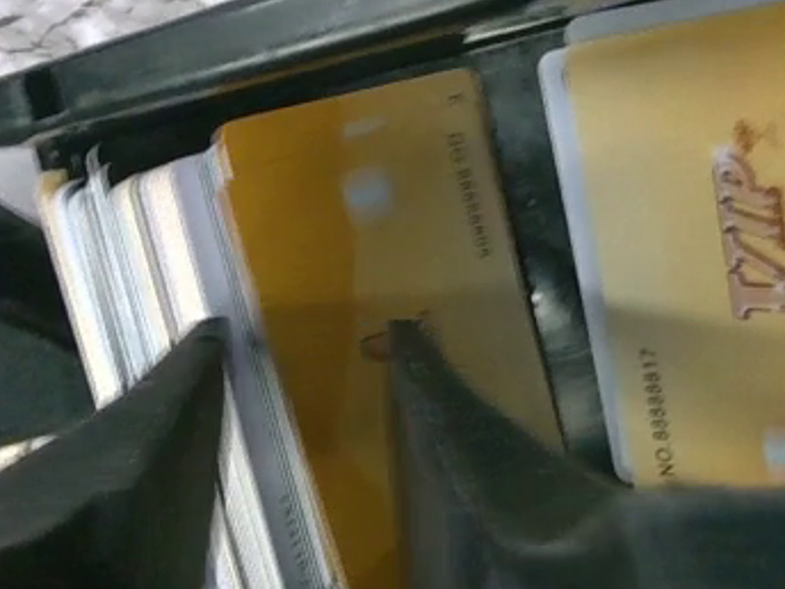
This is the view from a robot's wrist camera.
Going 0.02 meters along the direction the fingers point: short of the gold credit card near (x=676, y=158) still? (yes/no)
no
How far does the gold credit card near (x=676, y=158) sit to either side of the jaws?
right by 0.053 meters
